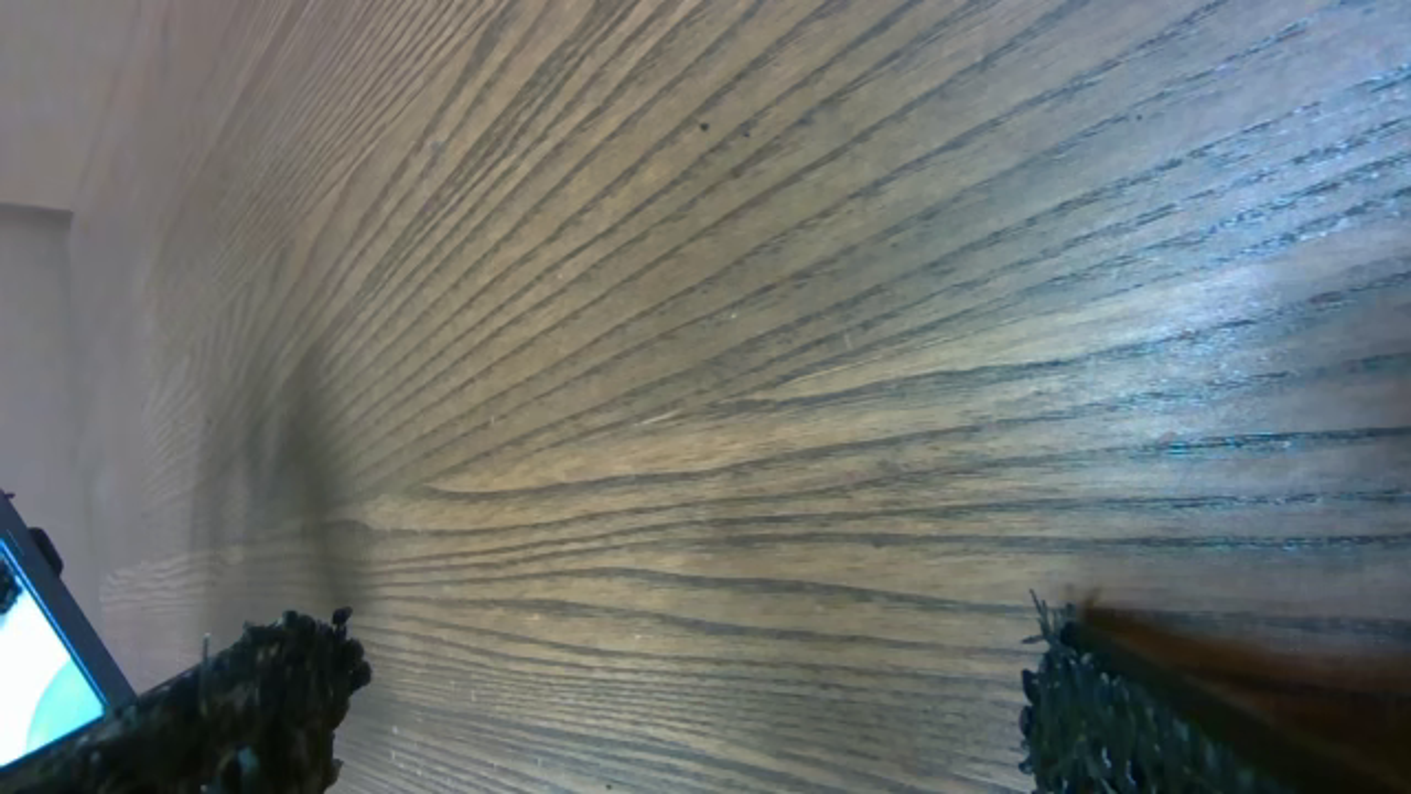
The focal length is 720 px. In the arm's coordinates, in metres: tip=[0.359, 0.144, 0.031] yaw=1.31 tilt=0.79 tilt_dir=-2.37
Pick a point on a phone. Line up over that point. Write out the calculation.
Phone: at (60, 676)
Where the gripper would land: (855, 583)
Gap right in the picture ~ -0.216 m
Gap up in the picture ~ -0.057 m
Picture right, in the arm's axes = (cos(yaw), sin(yaw)) = (cos(1.31), sin(1.31)) = (0.258, 0.966)
Picture up, in the arm's axes = (-sin(yaw), cos(yaw)) = (-0.966, 0.258)
Move = gap right * picture right + gap up * picture up = -0.216 * (0.258, 0.966) + (-0.057) * (-0.966, 0.258) = (-0.001, -0.223) m
New position = tip + move = (0.359, 0.144) + (-0.001, -0.223) = (0.358, -0.079) m
Distance to move = sqrt((-0.001)**2 + (-0.223)**2) = 0.223 m
Lined up before the move (within 0.02 m)? 0.223 >= 0.02, so no
